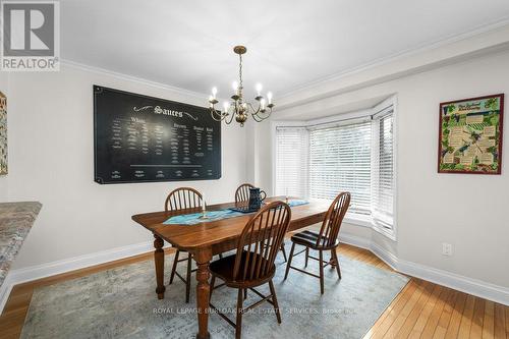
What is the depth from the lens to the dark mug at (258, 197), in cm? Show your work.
Edges: (256, 187), (256, 211)
Actual span parallel to the image plane ≈ 25.3 cm
Apparent span = 211 − 187 = 24 px
Focal length ≈ 230 px
Depth = focal length × actual span / apparent span = 230 × 25.3 / 24 = 242.5 cm
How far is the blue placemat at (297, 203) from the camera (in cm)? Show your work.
Edges: (288, 204), (308, 201)
Actual span parallel to the image plane ≈ 25.4 cm
Apparent span = √((308 − 288)² + (204 − 201)²) = 20 px
Depth = focal length × actual span / apparent span = 230 × 25.4 / 20 = 292.1 cm
